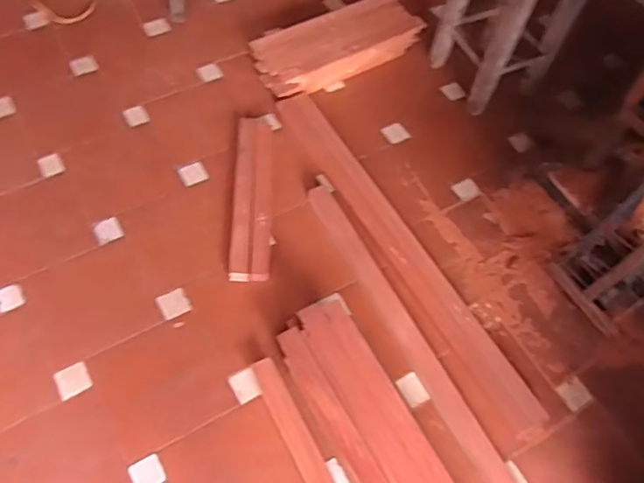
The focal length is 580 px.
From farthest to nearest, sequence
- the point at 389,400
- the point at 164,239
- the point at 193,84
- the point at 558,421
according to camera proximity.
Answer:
the point at 193,84, the point at 164,239, the point at 558,421, the point at 389,400

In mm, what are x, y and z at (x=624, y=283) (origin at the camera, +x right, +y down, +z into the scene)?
(841, 118, 1612)

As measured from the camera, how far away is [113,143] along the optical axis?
185.0cm

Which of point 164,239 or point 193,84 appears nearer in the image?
point 164,239

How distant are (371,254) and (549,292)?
52.6 cm

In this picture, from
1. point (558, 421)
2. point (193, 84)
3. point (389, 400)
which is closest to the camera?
point (389, 400)

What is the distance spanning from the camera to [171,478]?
1357 mm

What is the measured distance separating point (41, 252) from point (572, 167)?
5.341 feet

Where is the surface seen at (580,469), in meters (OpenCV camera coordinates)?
(0.638, 0.563, 1.429)

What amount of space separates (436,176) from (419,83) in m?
0.407

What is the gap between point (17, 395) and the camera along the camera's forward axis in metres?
1.395

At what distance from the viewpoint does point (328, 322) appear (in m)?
1.397

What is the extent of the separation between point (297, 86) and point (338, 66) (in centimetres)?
16.3

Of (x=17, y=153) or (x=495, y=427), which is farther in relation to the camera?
(x=17, y=153)

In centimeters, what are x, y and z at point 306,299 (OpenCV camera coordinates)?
(-4.2, 15.9, 158.6)

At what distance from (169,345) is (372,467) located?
0.595m

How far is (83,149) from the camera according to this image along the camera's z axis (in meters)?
1.824

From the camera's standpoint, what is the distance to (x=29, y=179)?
1755 mm

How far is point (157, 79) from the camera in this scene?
202.8 centimetres

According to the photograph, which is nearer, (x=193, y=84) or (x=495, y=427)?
(x=495, y=427)

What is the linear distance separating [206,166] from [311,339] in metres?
0.702

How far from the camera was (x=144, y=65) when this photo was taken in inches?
81.45

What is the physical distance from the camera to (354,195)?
70.71 inches
